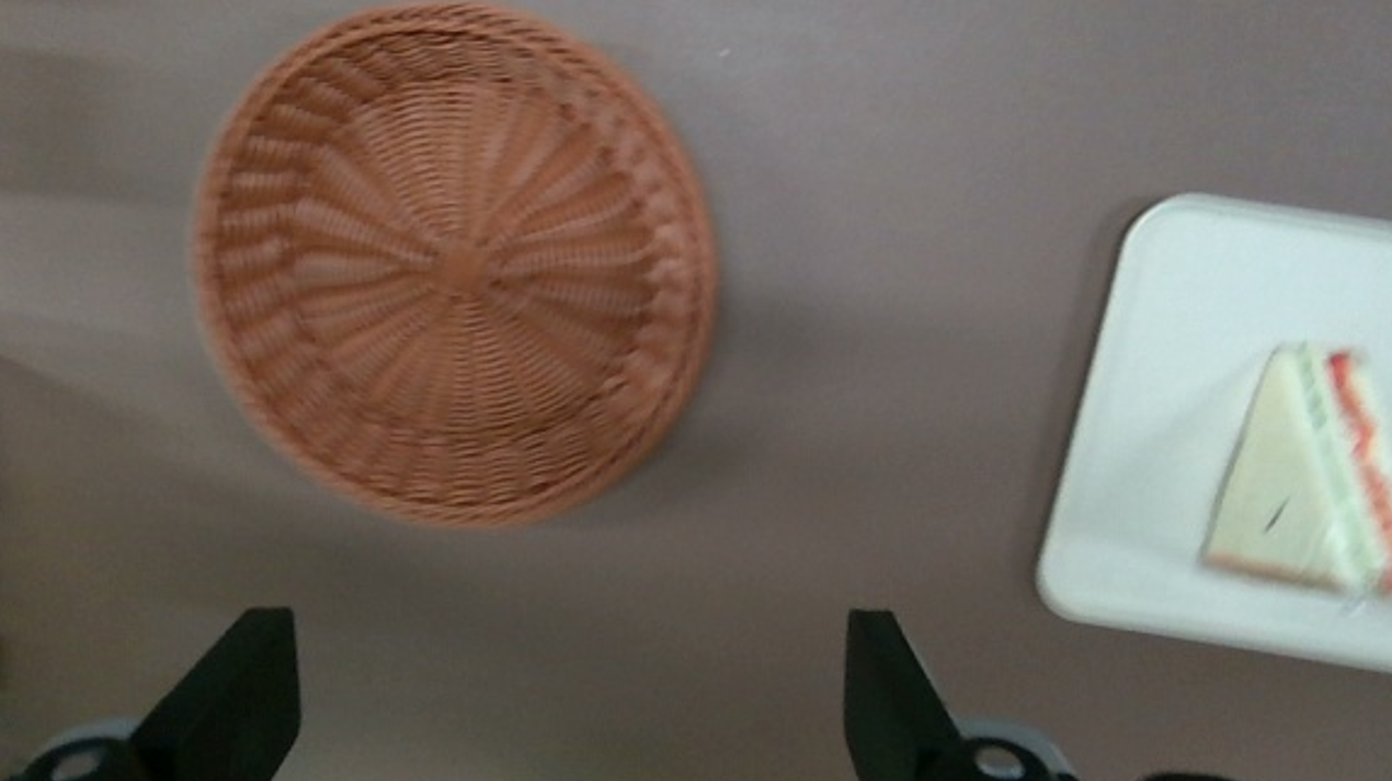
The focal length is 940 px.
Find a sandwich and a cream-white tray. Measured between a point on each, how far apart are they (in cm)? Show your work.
Sandwich: at (1318, 505), depth ≈ 56.5 cm
Cream-white tray: at (1162, 384), depth ≈ 55.8 cm
Offset in the image plane ≈ 12.3 cm
Depth offset = 56.5 - 55.8 = 0.7 cm
Distance = sqrt(offset in the image plane^2 + depth offset^2) = sqrt(12.3^2 + 0.7^2) = 12.3 cm
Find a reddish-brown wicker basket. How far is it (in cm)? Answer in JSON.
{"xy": [457, 260], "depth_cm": 55.9}
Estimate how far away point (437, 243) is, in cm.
55.8
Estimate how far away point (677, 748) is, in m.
0.635
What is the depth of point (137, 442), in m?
0.613
